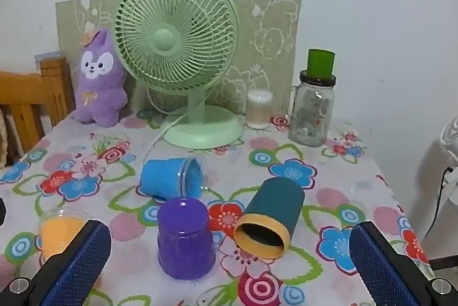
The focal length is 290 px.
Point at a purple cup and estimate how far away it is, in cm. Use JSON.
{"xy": [185, 238], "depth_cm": 26.3}
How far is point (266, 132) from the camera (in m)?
0.622
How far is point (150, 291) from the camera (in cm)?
28.1
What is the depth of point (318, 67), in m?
0.511
